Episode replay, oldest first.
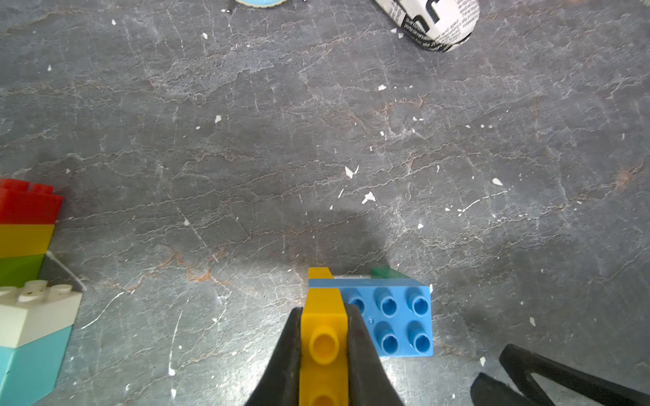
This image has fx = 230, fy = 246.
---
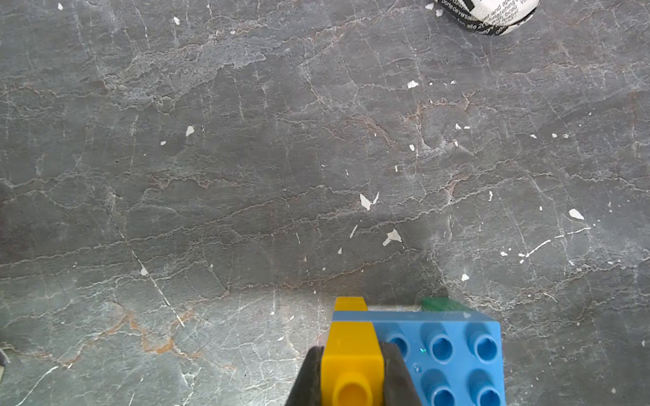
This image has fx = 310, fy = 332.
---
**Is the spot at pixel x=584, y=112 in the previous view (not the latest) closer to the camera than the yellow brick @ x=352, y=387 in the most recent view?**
no

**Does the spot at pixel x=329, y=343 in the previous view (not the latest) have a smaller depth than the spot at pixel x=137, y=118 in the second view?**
yes

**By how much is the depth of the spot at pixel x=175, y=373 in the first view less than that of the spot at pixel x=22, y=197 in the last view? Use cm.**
3.1 cm

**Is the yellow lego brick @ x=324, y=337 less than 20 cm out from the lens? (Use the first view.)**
yes

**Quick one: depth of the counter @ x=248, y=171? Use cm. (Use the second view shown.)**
approx. 17.9 cm

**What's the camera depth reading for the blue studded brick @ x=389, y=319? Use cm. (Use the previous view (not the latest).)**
approx. 11.3 cm

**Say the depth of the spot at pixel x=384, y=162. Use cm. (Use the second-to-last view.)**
approx. 18.4 cm

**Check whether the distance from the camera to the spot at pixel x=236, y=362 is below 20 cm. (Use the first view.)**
yes

